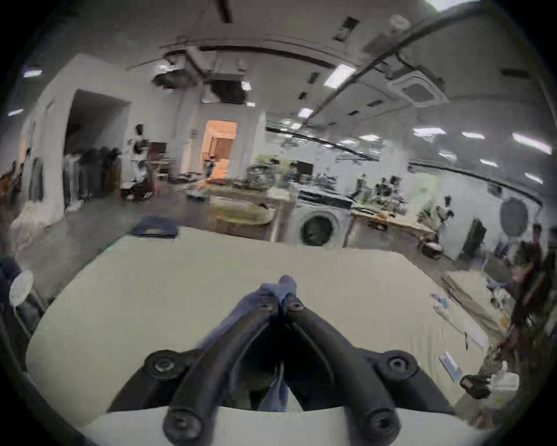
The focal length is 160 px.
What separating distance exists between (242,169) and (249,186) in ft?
15.376

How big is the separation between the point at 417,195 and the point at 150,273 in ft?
20.269

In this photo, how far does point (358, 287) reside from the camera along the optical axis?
71.6cm

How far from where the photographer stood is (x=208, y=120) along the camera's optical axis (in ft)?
16.679

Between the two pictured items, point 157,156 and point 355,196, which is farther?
point 355,196

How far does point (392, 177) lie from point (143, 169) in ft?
19.852

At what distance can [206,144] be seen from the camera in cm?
543.6

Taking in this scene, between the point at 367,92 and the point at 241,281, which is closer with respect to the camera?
the point at 241,281

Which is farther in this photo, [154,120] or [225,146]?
[225,146]

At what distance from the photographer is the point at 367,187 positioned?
6.101 metres

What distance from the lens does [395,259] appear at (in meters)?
1.085

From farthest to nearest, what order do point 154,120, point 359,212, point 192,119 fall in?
point 192,119, point 154,120, point 359,212

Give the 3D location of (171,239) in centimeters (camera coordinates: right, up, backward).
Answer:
(-56.2, -8.2, -75.1)

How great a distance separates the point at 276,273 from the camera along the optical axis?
728 millimetres

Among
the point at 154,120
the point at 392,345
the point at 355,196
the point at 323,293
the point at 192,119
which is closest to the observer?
the point at 392,345

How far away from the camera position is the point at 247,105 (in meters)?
5.056

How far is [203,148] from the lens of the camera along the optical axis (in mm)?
5443

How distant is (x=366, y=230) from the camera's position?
3.927 m

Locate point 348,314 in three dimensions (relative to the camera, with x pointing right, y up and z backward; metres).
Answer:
(0.270, -0.354, -0.544)

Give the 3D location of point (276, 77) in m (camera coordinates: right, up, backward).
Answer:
(-0.099, 6.596, -5.591)

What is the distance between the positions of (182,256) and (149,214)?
2.275 meters

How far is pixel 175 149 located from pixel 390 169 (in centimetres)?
815.4

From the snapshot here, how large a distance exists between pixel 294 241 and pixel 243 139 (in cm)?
529.4
